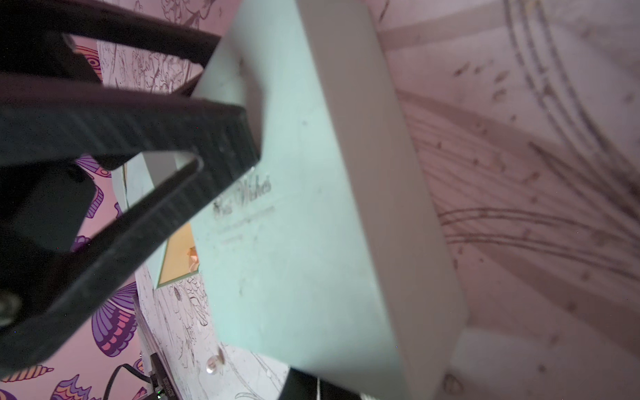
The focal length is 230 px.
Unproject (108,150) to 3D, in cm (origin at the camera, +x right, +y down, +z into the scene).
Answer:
(-4.1, -0.9, 4.5)

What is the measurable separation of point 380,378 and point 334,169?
1.63 inches

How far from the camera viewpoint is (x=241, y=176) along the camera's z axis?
6.4 cm

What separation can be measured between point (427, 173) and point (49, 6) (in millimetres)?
124

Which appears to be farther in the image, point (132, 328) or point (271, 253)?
point (132, 328)

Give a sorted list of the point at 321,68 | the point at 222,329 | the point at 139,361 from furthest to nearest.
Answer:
the point at 139,361 → the point at 222,329 → the point at 321,68

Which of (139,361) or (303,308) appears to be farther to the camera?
(139,361)

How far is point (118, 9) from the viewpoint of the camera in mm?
77

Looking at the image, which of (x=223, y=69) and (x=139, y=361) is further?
(x=139, y=361)

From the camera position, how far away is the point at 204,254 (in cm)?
9.9

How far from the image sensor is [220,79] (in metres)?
0.070

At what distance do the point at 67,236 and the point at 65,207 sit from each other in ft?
0.033

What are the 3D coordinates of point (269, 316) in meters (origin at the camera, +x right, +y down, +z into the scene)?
(-0.016, 0.034, 0.074)

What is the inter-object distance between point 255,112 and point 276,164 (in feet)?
0.048

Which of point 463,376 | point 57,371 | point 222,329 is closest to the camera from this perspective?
point 463,376

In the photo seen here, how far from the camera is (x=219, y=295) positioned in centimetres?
9.6

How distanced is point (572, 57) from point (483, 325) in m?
0.061

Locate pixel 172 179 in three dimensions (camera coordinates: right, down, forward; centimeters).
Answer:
(-3.8, -0.5, 6.0)

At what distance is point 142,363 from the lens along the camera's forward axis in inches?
25.42

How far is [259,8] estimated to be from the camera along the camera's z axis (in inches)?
2.12

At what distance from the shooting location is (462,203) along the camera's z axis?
63 millimetres

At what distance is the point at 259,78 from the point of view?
0.058m

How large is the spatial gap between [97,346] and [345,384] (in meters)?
0.813
